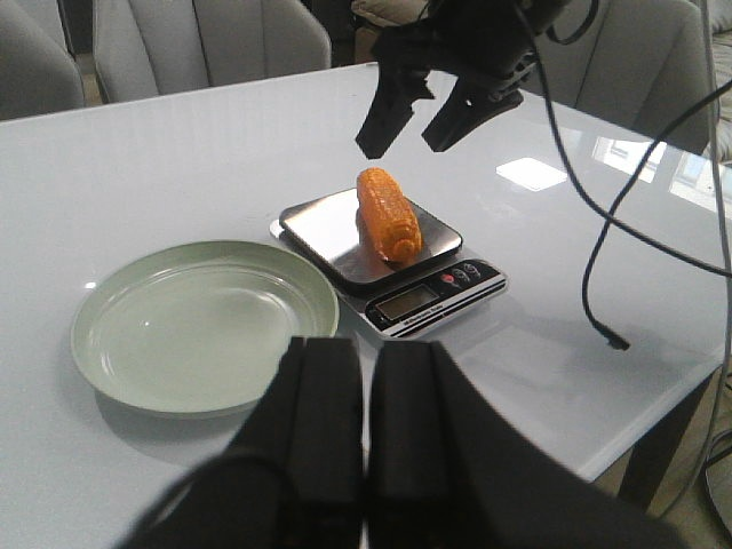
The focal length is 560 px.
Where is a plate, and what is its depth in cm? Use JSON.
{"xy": [184, 334], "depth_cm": 45.3}
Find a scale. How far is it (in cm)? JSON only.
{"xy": [403, 300], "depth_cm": 47.8}
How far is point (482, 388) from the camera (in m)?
0.437
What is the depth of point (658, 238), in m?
0.638
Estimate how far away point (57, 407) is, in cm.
39.4
